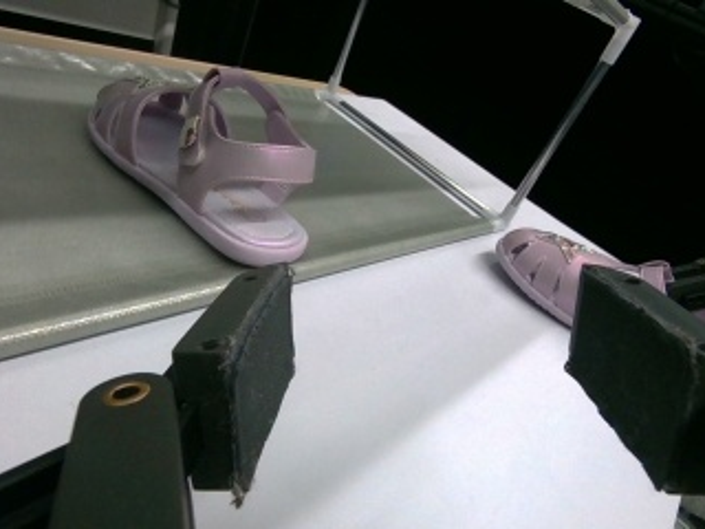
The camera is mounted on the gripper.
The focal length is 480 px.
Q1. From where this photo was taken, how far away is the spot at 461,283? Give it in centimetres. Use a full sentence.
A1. The distance from the camera to the spot at 461,283 is 33 centimetres.

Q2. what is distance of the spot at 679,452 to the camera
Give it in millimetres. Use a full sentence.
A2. Relative to the camera, the spot at 679,452 sits at a depth of 67 millimetres.

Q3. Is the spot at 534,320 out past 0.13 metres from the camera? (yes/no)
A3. yes

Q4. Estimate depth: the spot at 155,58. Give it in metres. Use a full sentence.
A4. The spot at 155,58 sits 0.44 metres from the camera.

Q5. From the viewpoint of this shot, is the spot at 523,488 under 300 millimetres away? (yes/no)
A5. yes

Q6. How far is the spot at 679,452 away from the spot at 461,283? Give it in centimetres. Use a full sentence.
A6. As the crow flies, the spot at 679,452 to the spot at 461,283 is 27 centimetres.

